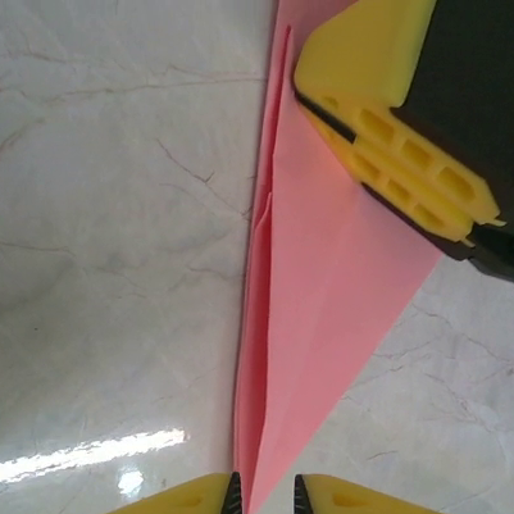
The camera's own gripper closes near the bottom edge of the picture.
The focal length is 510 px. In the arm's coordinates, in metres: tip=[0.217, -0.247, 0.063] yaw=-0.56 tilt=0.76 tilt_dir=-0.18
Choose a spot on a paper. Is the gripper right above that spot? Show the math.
Paper: at (337, 265)
Spot straight below the gripper: (143, 421)
Offset right in the picture ≈ 0.069 m
Offset up in the picture ≈ 0.034 m
Picture right, in the arm's axes = (cos(yaw), sin(yaw)) = (cos(-0.56), sin(-0.56)) = (0.847, -0.531)
Picture up, in the arm's axes = (-sin(yaw), cos(yaw)) = (0.531, 0.847)
Move = offset right · picture right + offset up · picture up = 0.069 · (0.847, -0.531) + 0.034 · (0.531, 0.847) = (0.076, -0.008) m
Goal = tip + move = (0.217, -0.247) + (0.076, -0.008) = (0.293, -0.255) m
Distance to move = √(0.076² + (-0.008)²) = 0.076 m
Lined up (within 0.02 m)? 0.076 ≥ 0.02, so no
